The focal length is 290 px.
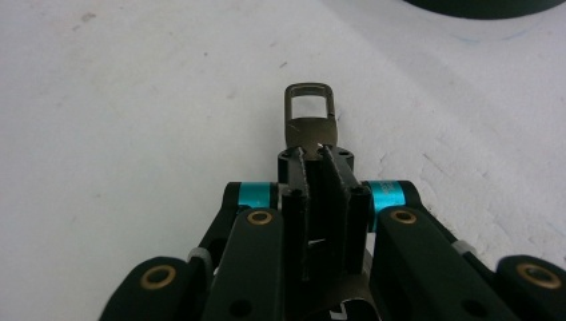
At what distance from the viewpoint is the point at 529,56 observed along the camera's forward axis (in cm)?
14.7

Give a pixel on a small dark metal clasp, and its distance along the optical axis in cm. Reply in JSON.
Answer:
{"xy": [309, 121], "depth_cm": 11.1}

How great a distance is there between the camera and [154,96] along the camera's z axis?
6.03 inches

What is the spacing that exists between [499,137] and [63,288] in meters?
0.206

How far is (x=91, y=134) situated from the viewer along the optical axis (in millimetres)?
148

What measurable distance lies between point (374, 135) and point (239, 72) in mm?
77

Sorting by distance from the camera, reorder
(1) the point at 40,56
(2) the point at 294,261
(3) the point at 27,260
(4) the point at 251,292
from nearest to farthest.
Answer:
(4) the point at 251,292 < (2) the point at 294,261 < (3) the point at 27,260 < (1) the point at 40,56

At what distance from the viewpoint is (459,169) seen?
13.0cm

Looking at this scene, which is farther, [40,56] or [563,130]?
[40,56]

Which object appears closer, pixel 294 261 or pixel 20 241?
pixel 294 261

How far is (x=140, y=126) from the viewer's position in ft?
0.485

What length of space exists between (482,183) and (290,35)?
121 millimetres

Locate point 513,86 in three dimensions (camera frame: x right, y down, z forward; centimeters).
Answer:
(11.4, -3.6, 14.2)

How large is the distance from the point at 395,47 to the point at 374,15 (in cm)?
2.4

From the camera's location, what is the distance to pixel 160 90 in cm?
15.4

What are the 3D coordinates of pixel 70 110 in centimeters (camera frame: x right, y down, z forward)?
(-11.3, -2.7, 15.4)

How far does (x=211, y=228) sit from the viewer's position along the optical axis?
78mm

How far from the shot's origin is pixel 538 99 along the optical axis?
0.139m
